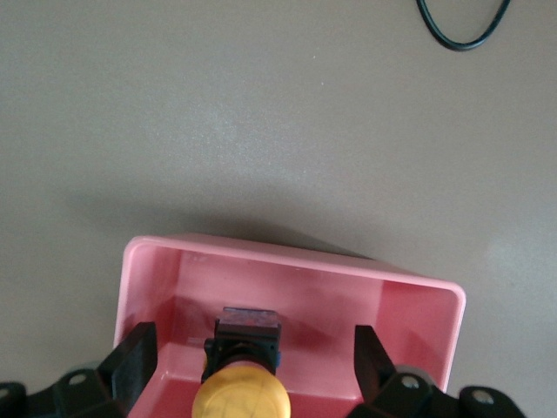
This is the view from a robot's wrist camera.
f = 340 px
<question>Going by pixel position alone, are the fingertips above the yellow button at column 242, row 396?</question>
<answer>yes</answer>
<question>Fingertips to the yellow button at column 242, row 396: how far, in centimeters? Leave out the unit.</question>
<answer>4.0</answer>
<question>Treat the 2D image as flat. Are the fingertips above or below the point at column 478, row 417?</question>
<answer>above</answer>
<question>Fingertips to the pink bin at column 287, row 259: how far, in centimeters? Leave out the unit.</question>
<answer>4.8</answer>
